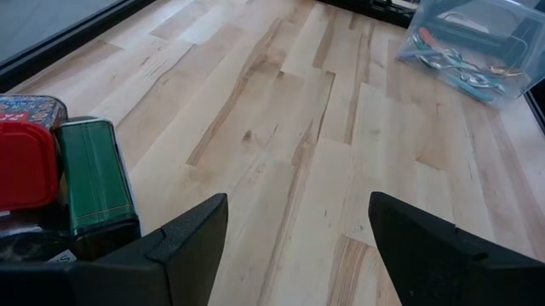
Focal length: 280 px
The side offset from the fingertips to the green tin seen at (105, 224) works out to 0.094 meters left.
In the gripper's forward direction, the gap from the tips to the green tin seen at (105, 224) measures 0.019 meters.
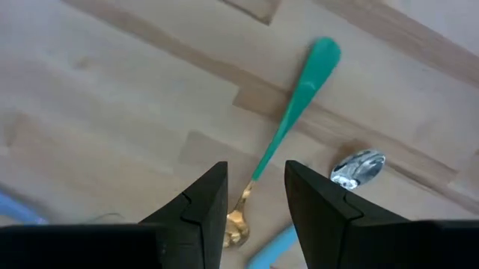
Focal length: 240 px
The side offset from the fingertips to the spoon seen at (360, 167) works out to 0.086 meters right.
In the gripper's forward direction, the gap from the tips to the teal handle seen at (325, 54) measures 0.081 meters.
